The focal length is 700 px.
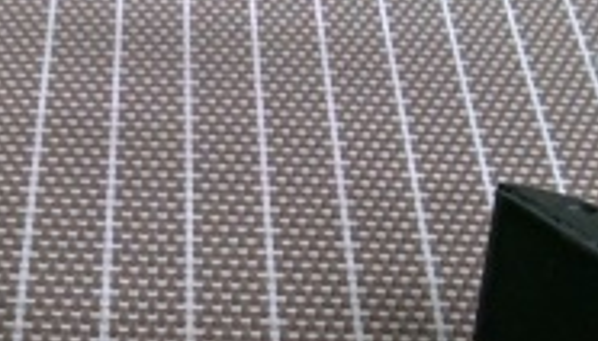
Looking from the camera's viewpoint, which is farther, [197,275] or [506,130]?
[506,130]

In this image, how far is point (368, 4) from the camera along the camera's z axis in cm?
14.1

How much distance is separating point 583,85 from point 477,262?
45mm

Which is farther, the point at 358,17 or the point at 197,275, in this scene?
the point at 358,17

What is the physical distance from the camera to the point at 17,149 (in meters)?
0.110

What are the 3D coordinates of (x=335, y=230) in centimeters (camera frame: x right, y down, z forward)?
(0.5, 1.0, 11.6)

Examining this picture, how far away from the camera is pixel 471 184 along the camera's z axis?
12.6 cm

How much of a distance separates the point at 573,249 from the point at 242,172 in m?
0.053

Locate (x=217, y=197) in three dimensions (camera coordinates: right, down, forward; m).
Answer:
(-0.014, 0.004, 0.114)

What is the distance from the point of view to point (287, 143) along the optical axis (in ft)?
0.400

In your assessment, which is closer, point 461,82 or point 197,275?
point 197,275

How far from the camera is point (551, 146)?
0.438ft

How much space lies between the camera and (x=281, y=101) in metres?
0.126

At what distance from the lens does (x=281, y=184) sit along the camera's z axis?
0.118 m

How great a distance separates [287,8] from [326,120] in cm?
2.6

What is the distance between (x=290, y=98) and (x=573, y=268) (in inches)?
2.33

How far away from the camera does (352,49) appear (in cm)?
13.5

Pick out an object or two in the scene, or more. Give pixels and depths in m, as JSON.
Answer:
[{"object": "placemat", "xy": [307, 120], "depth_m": 0.125}]
